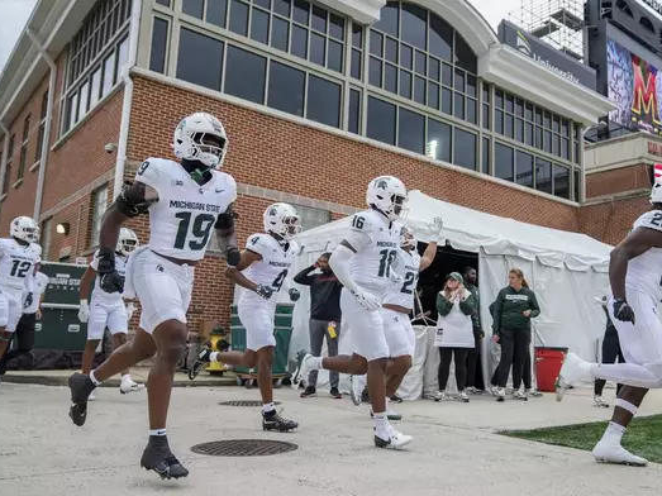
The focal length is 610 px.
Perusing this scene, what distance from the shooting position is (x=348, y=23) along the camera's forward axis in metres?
15.3

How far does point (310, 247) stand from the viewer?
1078cm

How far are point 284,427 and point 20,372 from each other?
6427 millimetres

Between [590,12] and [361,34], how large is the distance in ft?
96.5

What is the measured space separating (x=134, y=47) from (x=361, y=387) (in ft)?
27.2

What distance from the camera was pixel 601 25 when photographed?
37050mm

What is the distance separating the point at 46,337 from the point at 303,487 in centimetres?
889

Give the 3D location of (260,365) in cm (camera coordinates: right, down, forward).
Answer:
(-63, 105, 554)

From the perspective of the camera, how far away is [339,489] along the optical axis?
10.6 feet

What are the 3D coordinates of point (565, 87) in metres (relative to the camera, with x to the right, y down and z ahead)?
(7.68, -5.25, 19.92)

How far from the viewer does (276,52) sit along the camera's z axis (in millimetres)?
14008

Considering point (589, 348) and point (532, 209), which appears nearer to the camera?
point (589, 348)

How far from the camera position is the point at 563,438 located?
539 cm

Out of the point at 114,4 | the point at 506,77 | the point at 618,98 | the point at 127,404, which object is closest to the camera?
the point at 127,404

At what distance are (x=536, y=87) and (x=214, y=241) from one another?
12282 mm

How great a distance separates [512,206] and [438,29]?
222 inches

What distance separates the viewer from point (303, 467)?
3.76 metres

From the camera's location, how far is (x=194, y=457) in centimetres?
403

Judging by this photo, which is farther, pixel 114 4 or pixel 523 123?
pixel 523 123

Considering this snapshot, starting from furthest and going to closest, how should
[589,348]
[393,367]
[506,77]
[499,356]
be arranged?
[506,77], [589,348], [499,356], [393,367]

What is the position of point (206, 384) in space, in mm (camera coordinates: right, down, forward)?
(-1885, 2072, 9425)

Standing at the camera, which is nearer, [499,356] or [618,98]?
[499,356]

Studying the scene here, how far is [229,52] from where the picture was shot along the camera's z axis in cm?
1340
